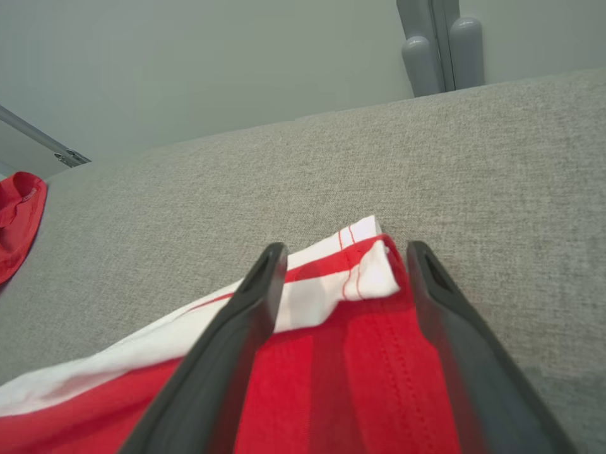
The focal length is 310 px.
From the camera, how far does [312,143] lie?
0.570ft

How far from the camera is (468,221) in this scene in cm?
10.8

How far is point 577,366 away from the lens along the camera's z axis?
0.075 m

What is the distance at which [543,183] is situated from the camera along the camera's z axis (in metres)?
0.101

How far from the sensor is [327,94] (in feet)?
1.486

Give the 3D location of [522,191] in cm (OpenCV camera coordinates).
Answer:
(7.9, -1.3, 10.3)

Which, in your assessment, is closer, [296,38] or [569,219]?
[569,219]

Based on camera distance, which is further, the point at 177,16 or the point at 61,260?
the point at 177,16

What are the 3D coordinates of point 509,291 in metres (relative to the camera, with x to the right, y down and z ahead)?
(0.064, 0.020, 0.091)

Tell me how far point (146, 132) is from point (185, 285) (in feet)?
1.922

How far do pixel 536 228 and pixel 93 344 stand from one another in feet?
0.723

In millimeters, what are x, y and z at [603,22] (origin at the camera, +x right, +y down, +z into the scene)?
(300, -206, 267)

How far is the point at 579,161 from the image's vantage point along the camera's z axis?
0.098m

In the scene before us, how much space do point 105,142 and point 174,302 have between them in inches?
27.96

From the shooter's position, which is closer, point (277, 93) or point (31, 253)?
point (31, 253)

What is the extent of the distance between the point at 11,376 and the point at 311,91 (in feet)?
1.420

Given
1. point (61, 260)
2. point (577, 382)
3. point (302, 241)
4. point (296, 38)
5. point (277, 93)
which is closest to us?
point (577, 382)

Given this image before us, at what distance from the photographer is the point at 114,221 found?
0.238m

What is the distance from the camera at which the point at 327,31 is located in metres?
0.368

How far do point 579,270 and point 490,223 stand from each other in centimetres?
2.9

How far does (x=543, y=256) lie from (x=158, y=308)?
0.560 feet

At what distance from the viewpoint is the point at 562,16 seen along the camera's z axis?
0.277m

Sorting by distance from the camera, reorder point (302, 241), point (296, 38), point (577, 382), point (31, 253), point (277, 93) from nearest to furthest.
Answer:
1. point (577, 382)
2. point (302, 241)
3. point (31, 253)
4. point (296, 38)
5. point (277, 93)
